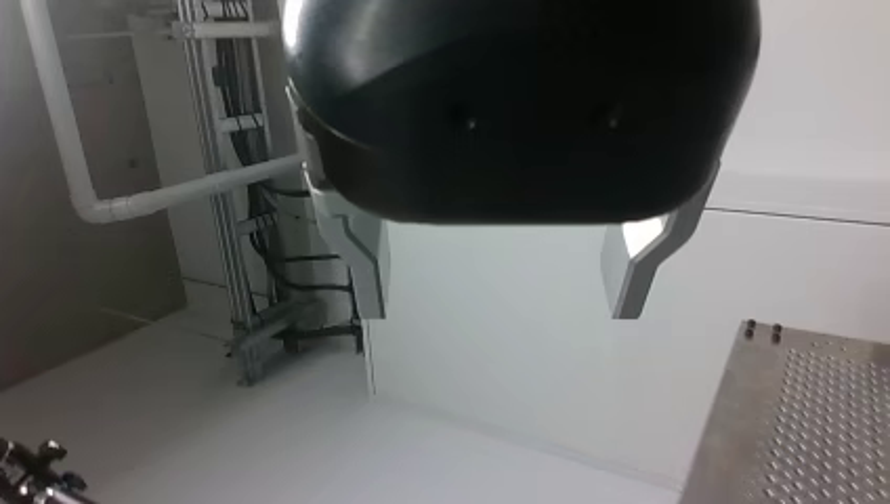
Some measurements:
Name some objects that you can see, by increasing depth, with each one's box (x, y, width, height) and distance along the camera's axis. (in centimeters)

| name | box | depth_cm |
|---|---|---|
| perforated metal plate | [682, 321, 208, 183] | 62.3 |
| white pipe | [21, 0, 281, 223] | 151.2 |
| white pipe | [174, 21, 105, 19] | 174.0 |

